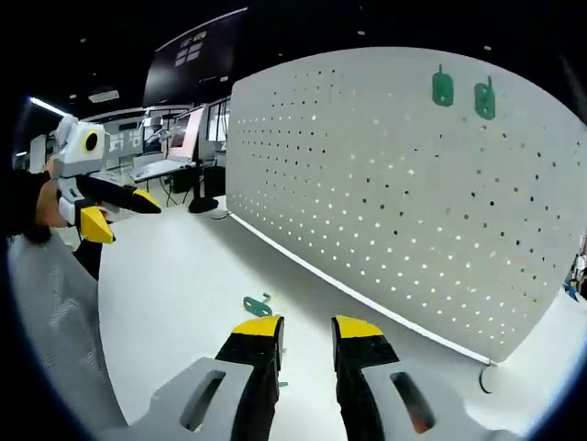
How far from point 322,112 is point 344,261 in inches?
8.80

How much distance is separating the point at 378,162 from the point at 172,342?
333 mm

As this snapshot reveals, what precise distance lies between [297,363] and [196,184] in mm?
838

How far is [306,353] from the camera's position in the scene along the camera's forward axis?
0.189 metres

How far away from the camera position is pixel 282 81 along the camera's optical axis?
0.909 feet

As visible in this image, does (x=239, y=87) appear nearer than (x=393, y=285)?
No

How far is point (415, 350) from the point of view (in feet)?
0.617

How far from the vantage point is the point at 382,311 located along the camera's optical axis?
0.255m

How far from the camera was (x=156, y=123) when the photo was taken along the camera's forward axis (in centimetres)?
359.0

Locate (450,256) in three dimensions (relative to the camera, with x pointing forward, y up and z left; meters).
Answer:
(0.177, -0.037, -0.170)

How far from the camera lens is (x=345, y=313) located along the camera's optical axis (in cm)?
25.3

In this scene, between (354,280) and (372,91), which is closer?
(372,91)

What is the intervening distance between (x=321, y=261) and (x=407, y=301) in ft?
0.504

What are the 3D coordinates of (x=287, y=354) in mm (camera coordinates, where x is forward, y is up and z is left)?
(186, -147, 19)

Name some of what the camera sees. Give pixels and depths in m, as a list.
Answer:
- green hook [258, 303]: 0.230 m
- counter [173, 276]: 0.266 m
- pegboard [413, 202]: 0.197 m

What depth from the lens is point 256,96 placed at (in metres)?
0.333

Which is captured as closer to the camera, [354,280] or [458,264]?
[458,264]

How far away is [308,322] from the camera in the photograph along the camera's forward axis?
9.25 inches
